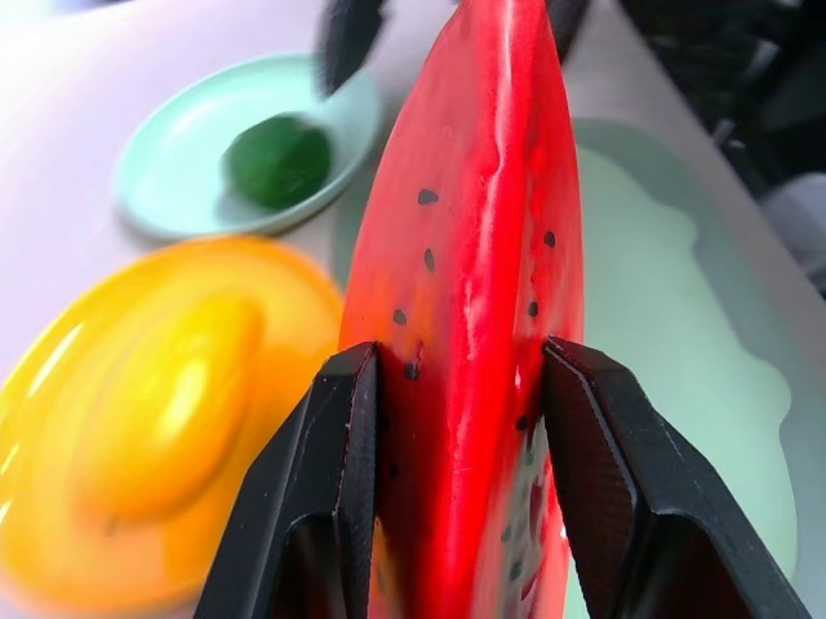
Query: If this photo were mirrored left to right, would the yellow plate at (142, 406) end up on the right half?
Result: yes
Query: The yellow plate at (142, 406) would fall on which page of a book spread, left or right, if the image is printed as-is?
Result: left
